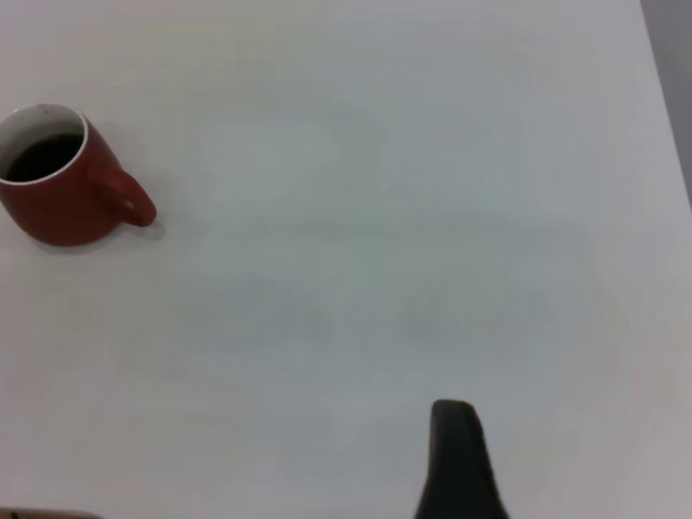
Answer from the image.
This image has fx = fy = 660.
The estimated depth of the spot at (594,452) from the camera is 46.6 cm.
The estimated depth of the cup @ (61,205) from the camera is 50.1 cm.
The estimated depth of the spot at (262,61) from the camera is 65.7 cm.
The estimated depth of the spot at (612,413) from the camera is 48.0 cm.
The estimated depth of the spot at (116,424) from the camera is 47.5 cm.
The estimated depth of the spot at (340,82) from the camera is 64.2 cm.
